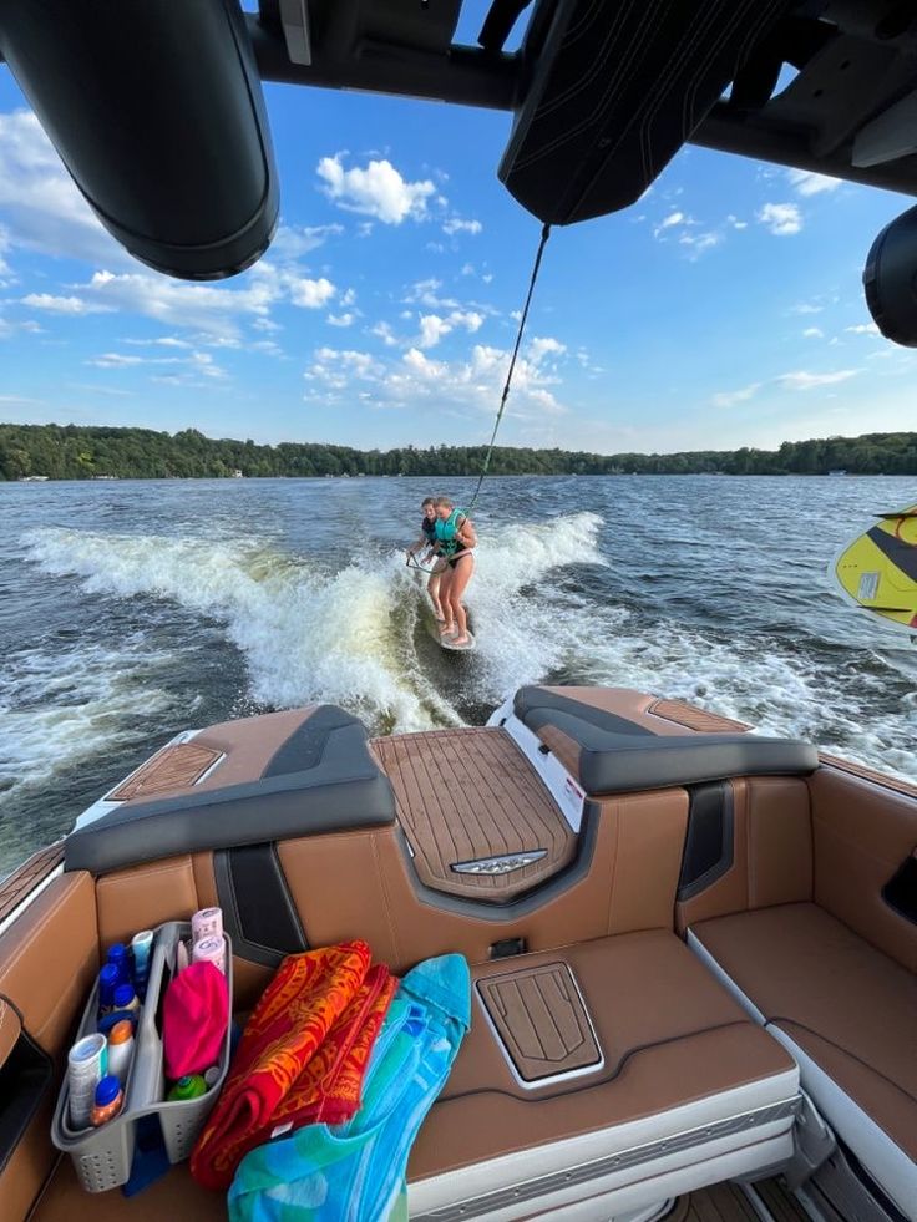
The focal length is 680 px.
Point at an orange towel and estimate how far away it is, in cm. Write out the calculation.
Pixel: (298, 1054)
Endpoints: (203, 1184), (368, 947)
Span in the image = sqrt((368 - 203)**2 + (1184 - 947)**2) = 289 px
Real span ~ 39.0 cm
Depth = focal length * real span / span in the image = 680 * 39.0 / 289 = 91.8 cm
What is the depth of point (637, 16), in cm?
75.0
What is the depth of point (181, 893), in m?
1.070
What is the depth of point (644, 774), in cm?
125.0
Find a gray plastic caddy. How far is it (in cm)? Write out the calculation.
Pixel: (141, 1083)
Endpoints: (101, 1190), (188, 923)
Span in the image = sqrt((188 - 101)**2 + (1190 - 923)**2) = 281 px
Real span ~ 35.0 cm
Depth = focal length * real span / span in the image = 680 * 35.0 / 281 = 84.7 cm
